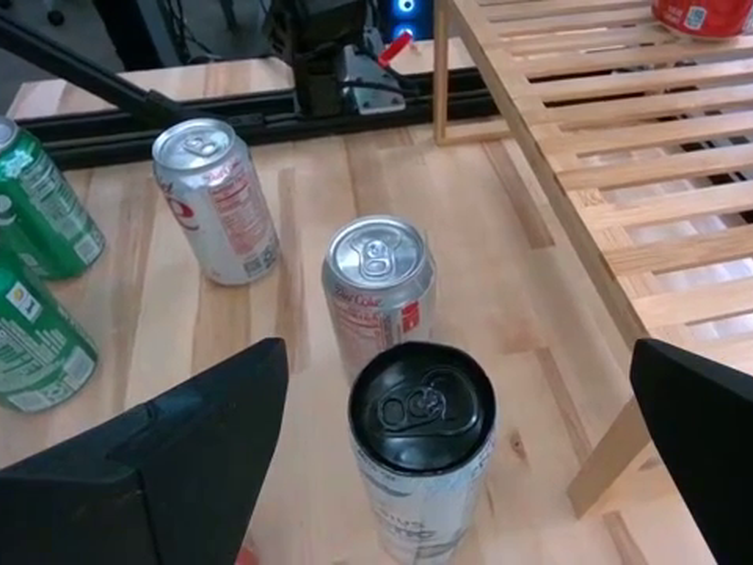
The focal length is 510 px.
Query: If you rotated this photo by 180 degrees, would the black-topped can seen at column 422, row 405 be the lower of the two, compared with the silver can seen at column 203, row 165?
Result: No.
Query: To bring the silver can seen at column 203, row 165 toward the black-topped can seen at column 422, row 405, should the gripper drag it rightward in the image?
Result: Yes.
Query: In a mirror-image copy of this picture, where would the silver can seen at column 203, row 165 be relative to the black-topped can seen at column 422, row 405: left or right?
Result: Right.
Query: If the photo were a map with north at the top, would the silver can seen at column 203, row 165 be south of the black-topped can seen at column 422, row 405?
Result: No.
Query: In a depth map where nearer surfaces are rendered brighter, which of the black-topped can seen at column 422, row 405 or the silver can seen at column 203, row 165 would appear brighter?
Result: The black-topped can.
